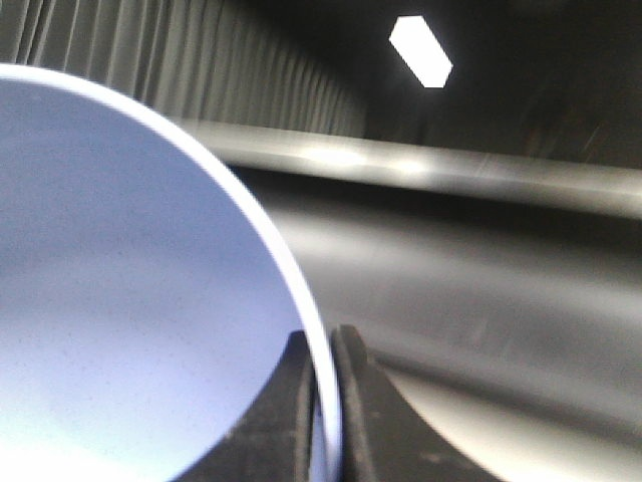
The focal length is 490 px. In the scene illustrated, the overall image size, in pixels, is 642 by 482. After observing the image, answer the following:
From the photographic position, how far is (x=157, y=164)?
12.6cm

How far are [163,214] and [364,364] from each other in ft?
0.24

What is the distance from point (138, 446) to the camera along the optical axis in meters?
0.15

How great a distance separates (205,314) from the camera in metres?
0.14

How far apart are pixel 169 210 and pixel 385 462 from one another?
0.311 feet

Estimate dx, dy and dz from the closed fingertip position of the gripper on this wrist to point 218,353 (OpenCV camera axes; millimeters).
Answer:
(-32, 5, 28)

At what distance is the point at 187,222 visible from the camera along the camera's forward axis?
0.14 m

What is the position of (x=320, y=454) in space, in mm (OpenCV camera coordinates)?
(-1, 45, 100)

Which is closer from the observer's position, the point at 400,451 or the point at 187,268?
the point at 400,451

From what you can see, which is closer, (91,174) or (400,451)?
(400,451)

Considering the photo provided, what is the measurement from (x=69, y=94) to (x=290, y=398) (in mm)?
79

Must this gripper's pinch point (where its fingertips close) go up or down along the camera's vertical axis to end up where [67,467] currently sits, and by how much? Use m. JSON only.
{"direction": "down", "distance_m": 0.039}

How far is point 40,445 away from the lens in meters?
0.15

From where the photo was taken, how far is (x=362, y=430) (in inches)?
2.87

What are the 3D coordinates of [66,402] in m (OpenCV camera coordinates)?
(-0.078, 0.052, 0.150)

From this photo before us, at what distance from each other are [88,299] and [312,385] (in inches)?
3.62

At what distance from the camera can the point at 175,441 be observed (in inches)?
5.82

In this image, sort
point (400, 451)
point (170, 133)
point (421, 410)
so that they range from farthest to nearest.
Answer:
1. point (421, 410)
2. point (170, 133)
3. point (400, 451)

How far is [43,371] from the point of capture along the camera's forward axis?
14.9 cm

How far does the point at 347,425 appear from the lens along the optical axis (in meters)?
0.08

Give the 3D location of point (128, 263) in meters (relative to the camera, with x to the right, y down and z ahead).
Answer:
(-0.058, 0.010, 0.147)

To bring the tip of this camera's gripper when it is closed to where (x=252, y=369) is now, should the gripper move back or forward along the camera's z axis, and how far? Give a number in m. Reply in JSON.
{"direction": "forward", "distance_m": 0.025}

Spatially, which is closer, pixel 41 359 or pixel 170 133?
pixel 170 133

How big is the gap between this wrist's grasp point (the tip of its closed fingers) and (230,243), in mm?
42

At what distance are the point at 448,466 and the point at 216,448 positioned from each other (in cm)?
3.2

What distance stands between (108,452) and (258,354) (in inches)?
2.22

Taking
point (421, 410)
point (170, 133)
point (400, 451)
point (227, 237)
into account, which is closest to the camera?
point (400, 451)
